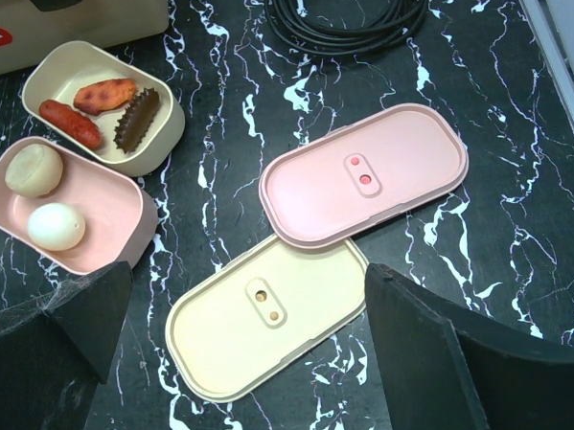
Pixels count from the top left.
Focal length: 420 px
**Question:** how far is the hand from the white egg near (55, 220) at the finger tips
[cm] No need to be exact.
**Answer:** approx 31 cm

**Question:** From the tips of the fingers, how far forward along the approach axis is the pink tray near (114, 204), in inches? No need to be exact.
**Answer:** Approximately 8 in.

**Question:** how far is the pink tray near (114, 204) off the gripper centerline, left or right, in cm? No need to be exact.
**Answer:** About 15 cm to the left, I think.

